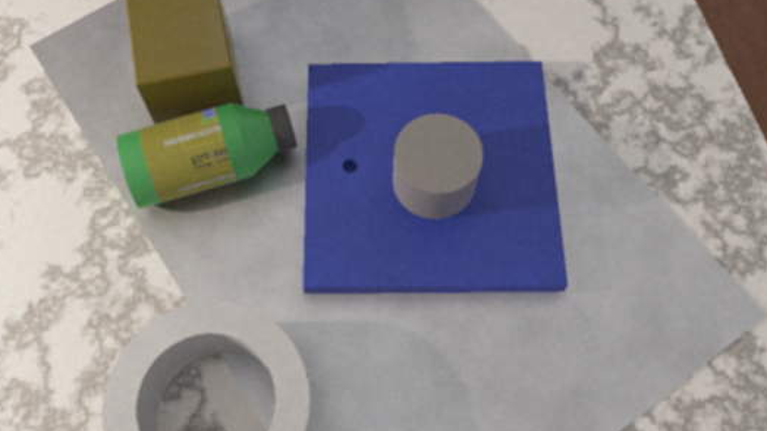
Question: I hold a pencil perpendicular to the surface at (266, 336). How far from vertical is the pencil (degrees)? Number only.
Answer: 0

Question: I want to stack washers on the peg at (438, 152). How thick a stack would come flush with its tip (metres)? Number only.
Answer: 0.04

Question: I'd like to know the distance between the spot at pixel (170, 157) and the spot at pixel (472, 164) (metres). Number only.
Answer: 0.19

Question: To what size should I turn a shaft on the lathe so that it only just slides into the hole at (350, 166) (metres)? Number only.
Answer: 0.01

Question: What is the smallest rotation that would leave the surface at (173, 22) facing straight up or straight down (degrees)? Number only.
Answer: 0

